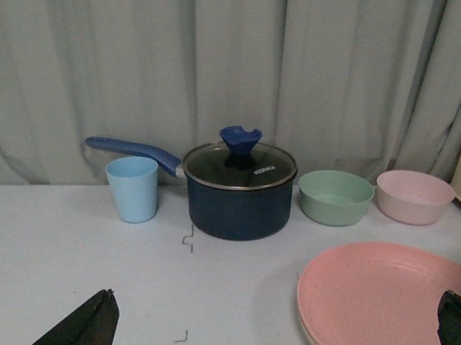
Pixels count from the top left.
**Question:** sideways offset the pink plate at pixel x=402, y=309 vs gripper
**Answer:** 180 millimeters right

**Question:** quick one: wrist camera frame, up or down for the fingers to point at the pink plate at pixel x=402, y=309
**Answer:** Down

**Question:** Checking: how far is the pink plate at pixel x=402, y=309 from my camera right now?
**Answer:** Approximately 440 millimeters

